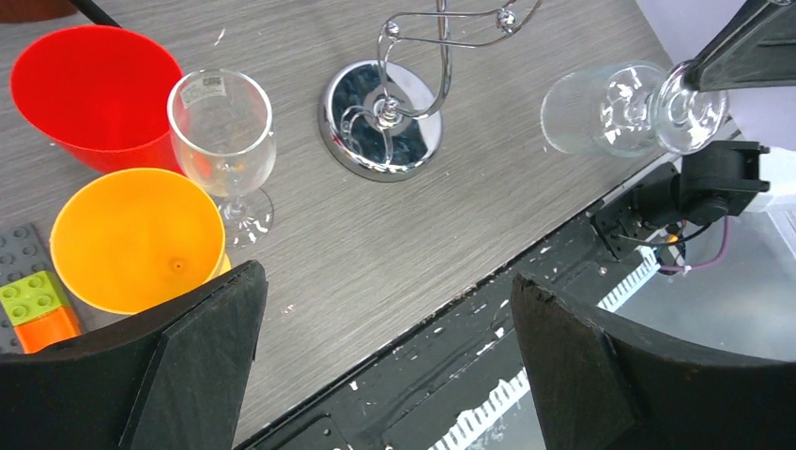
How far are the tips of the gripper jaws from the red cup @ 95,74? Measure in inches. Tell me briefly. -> The gap is 10.1 in.
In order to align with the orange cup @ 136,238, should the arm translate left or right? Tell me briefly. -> Left!
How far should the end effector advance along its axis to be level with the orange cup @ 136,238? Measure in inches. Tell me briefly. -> Roughly 3.6 in ahead of the tips.
